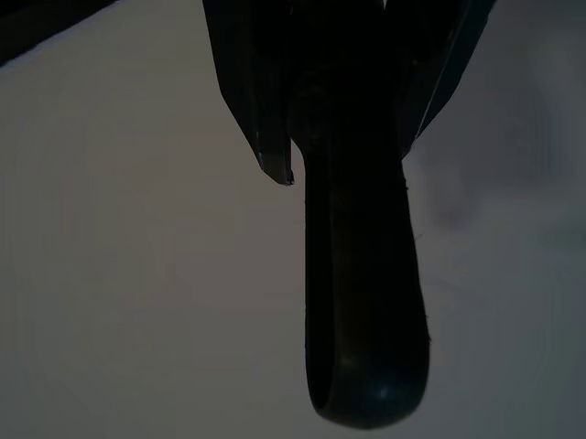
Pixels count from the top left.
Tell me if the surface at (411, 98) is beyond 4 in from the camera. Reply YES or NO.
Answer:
NO
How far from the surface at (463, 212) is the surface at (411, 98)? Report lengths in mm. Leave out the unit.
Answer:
120
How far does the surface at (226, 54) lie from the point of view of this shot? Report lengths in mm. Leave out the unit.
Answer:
66
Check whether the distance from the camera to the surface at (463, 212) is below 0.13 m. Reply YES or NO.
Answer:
NO
